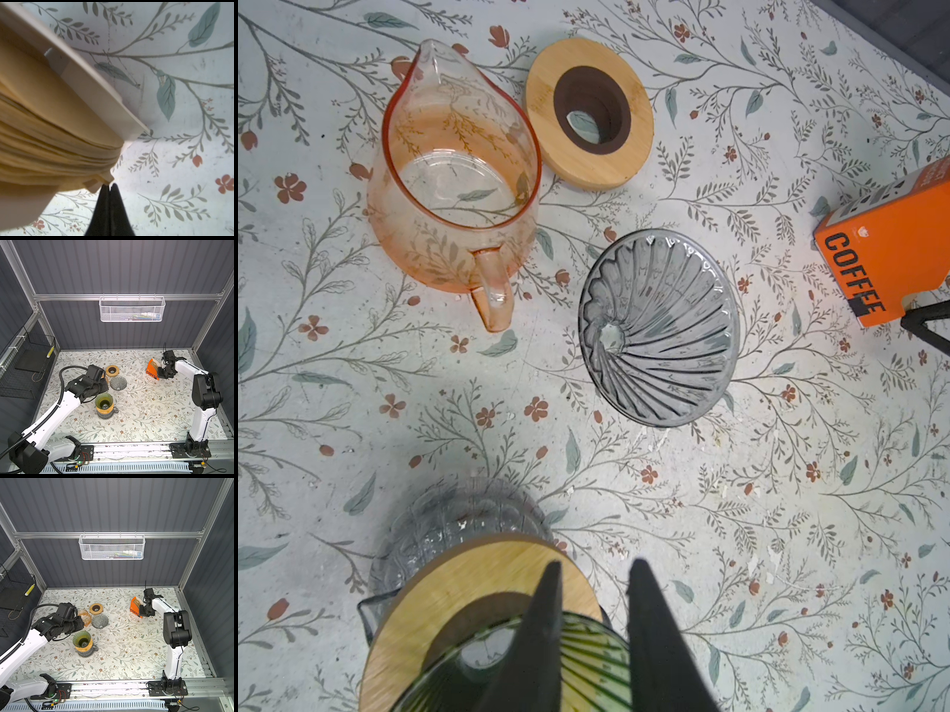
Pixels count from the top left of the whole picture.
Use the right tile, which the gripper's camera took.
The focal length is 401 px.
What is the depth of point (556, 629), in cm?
7.4
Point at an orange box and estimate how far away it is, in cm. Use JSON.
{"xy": [901, 246], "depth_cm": 35.0}
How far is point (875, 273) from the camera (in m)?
0.380
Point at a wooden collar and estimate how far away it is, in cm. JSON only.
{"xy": [420, 622], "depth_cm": 15.9}
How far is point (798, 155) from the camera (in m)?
0.403
